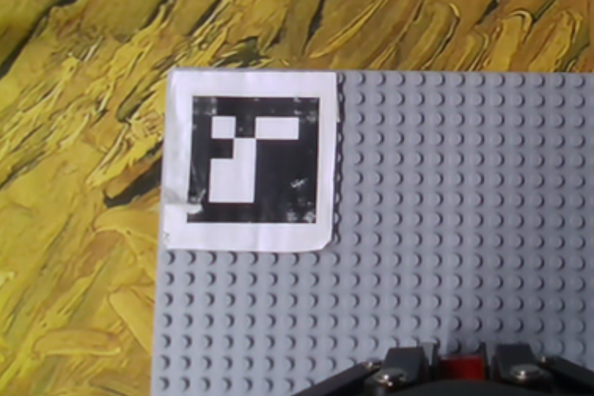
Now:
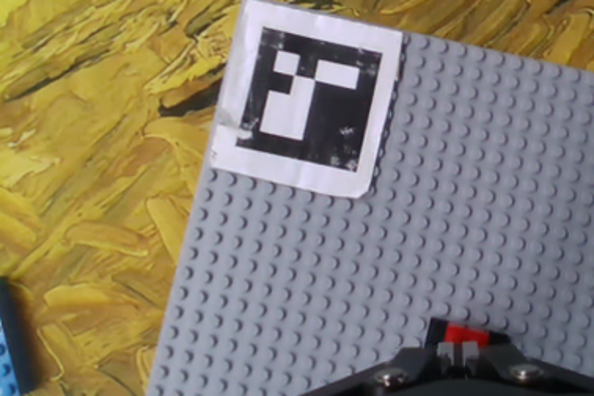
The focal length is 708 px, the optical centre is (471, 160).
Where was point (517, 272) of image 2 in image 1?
[500, 290]
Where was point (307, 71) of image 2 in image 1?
[246, 131]
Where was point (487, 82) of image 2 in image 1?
[432, 104]
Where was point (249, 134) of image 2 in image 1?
[198, 207]
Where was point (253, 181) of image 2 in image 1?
[212, 254]
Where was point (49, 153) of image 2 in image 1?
[1, 268]
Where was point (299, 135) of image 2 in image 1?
[250, 198]
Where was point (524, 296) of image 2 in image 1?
[511, 312]
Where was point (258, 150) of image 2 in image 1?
[211, 221]
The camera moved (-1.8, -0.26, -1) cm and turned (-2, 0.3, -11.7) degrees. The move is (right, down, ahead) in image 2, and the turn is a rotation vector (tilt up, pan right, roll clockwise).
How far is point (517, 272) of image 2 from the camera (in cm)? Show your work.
Same point in image 1: (500, 290)
Lens distortion: small
With the camera's turn undone = (500, 290) rotated by (2, -0.3, 11.7) degrees = (472, 268)
Shift in x = 472 - 517 = -45 px
Pixels from centre = 472 - 471 = 1 px
Depth = (focal length · move right - pixels from centre · move ahead) / shift = (708 · (-1.8) - 1 · (-1)) / (-45) = (-1274.4 - (-1)) / (-45) = -1273.4 / (-45) = 28.3 cm
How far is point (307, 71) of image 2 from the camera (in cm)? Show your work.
Same point in image 1: (246, 131)
Lens distortion: small
With the camera's turn undone = (246, 131) rotated by (2, -0.3, 11.7) degrees = (254, 61)
Shift in x = 254 - 307 = -53 px
Pixels from centre = 254 - 471 = -217 px
Depth = (focal length · move right - pixels from centre · move ahead) / shift = (708 · (-1.8) - (-217) · (-1)) / (-53) = (-1274.4 - 217) / (-53) = -1491.4 / (-53) = 28.1 cm
